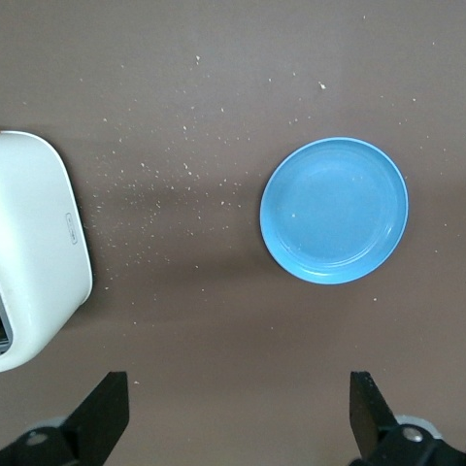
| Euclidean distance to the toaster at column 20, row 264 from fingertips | 27.6 centimetres |
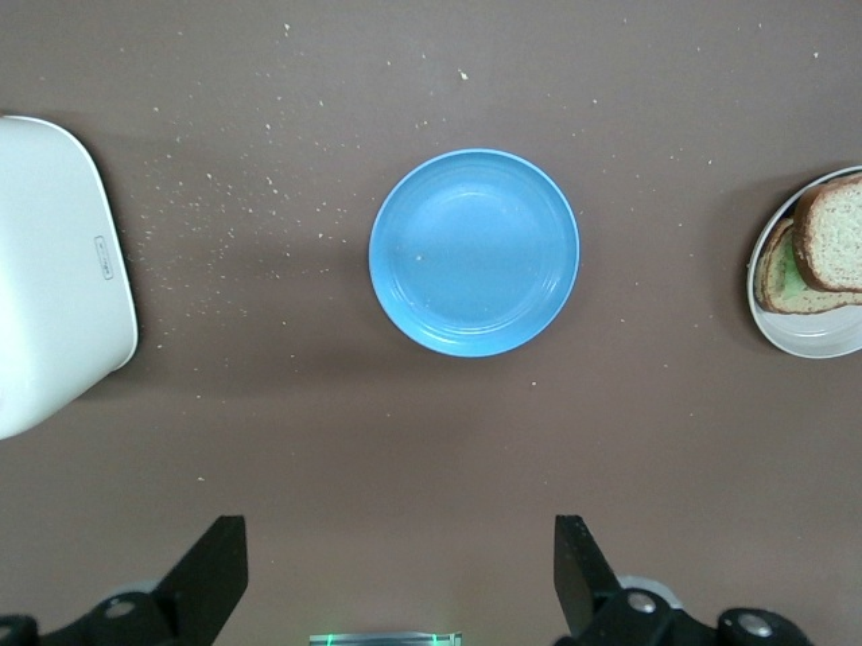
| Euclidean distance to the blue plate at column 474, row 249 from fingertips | 37.3 centimetres |
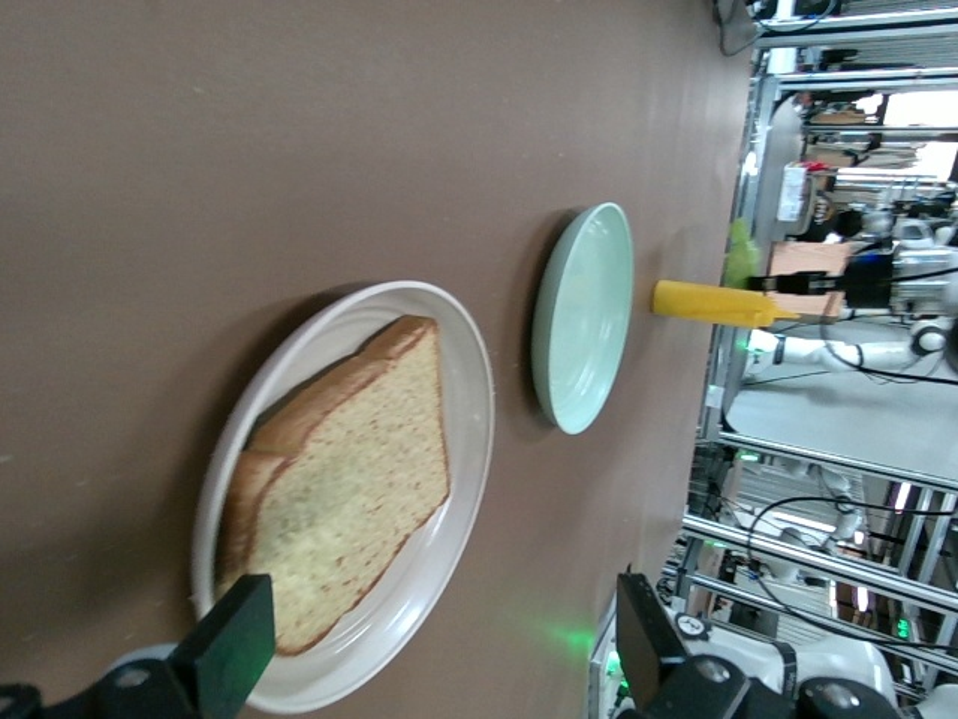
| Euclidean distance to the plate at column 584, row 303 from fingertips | 40.1 centimetres |
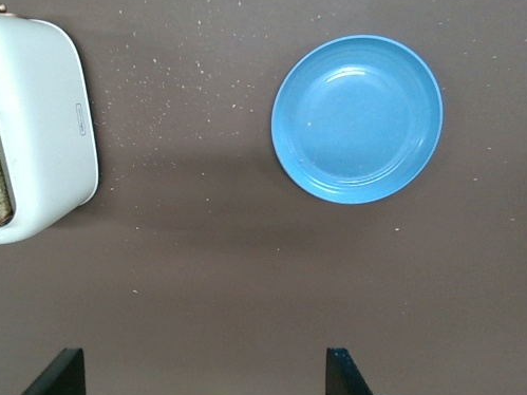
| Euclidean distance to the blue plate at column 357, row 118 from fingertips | 40.7 centimetres |
